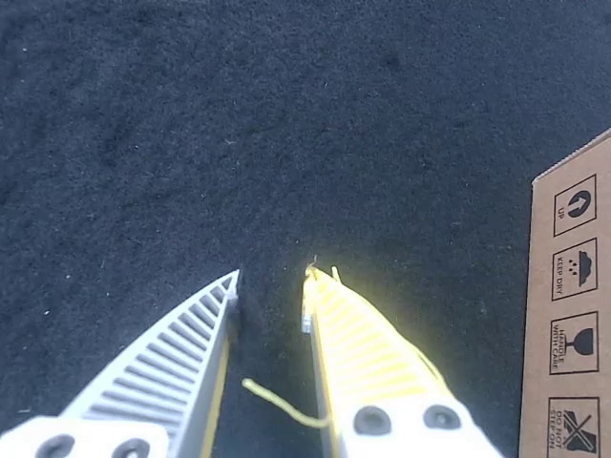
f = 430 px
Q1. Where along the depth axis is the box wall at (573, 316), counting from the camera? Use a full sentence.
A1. From the viewpoint of this photo, the box wall at (573, 316) is 0.179 m away.

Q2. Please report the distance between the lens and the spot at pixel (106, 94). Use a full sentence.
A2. The spot at pixel (106, 94) appears at a camera distance of 0.196 m.

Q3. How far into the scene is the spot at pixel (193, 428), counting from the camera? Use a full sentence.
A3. From the look of it, the spot at pixel (193, 428) is 0.080 m from the camera.

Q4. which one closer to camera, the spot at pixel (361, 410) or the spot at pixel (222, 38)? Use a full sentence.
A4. Comparing the spot at pixel (361, 410) with the spot at pixel (222, 38), the nearer to the camera is the spot at pixel (361, 410).

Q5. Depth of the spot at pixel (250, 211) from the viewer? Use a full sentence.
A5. The z-distance from the camera to the spot at pixel (250, 211) is 0.192 m.

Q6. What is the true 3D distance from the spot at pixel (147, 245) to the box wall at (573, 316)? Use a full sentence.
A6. Going straight from the spot at pixel (147, 245) to the box wall at (573, 316) covers 0.177 m.

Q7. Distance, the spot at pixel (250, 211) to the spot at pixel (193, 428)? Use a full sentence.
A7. The distance separating the spot at pixel (250, 211) and the spot at pixel (193, 428) is roughly 0.120 m.

